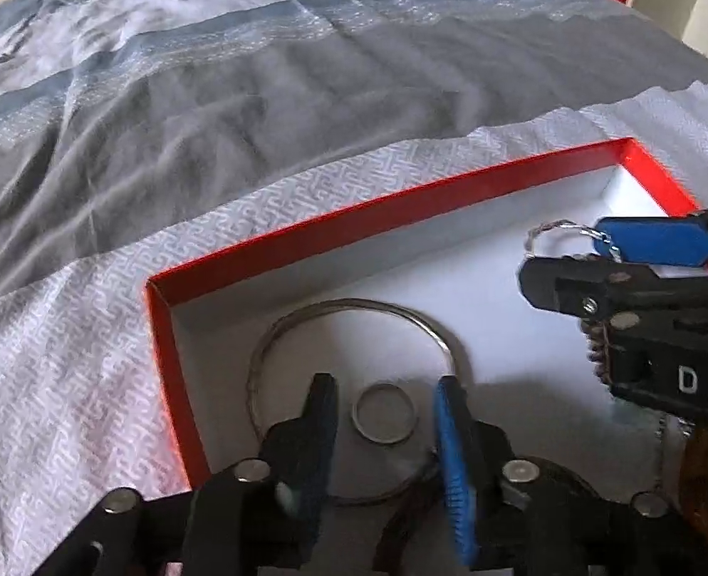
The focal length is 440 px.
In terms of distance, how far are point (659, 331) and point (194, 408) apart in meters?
0.114

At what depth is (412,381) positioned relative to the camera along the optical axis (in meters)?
0.139

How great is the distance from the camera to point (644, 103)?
9.96 inches

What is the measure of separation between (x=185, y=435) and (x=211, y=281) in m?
0.048

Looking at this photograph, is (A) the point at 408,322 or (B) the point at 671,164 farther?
(B) the point at 671,164

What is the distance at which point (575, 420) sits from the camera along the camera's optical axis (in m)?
0.130

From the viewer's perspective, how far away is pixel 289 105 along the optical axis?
0.745ft

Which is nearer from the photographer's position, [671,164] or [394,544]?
[394,544]

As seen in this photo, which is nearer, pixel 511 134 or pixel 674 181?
pixel 674 181

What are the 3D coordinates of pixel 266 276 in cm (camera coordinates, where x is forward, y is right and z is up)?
(13.6, -2.8, 0.4)

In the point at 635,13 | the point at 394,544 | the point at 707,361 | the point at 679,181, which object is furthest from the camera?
the point at 635,13

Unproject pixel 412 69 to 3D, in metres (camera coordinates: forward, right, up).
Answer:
(0.256, 0.036, 0.140)

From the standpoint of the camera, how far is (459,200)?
14.9 cm

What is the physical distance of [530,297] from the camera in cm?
14.7

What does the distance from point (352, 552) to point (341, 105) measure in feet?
0.693

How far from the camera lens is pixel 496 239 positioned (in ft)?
0.555

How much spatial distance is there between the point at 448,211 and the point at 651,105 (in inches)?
9.39

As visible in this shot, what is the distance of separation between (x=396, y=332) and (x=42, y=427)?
13.5cm

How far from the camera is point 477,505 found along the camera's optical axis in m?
0.071

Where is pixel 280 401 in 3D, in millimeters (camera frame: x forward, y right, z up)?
(134, -23, -36)

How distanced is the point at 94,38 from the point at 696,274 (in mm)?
505

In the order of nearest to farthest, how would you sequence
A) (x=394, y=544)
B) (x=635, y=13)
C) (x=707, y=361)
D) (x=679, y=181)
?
(x=707, y=361), (x=394, y=544), (x=679, y=181), (x=635, y=13)

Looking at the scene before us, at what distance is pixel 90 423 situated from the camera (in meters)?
0.127
